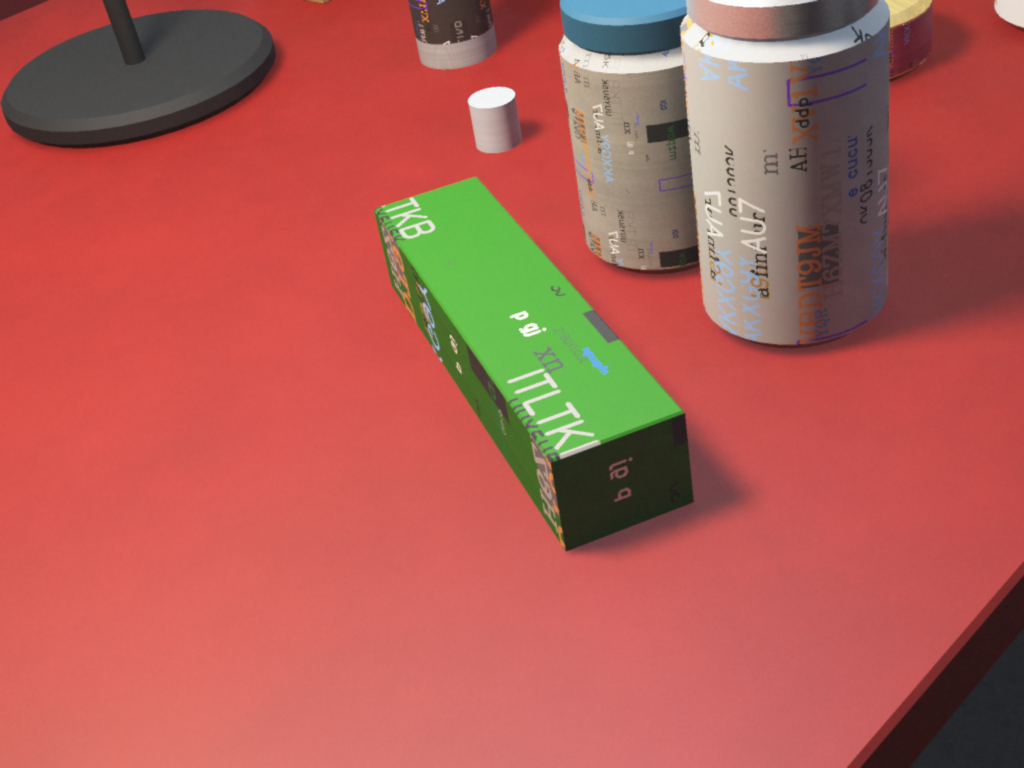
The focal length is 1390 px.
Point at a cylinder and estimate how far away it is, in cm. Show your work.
Position in the image: (495, 120)
Endpoints: (489, 88), (500, 151)
Apparent size = sqrt((500 - 489)**2 + (151 - 88)**2) = 64 px
Real size ~ 3.2 cm
Depth = focal length * real size / apparent size = 1390 * 3.2 / 64 = 69.5 cm
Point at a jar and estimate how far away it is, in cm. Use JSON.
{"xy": [630, 131], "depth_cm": 54.4}
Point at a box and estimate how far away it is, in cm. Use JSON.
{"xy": [537, 365], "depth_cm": 47.8}
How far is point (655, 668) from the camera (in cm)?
41.3
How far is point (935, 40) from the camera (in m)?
0.730
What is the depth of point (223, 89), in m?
0.787
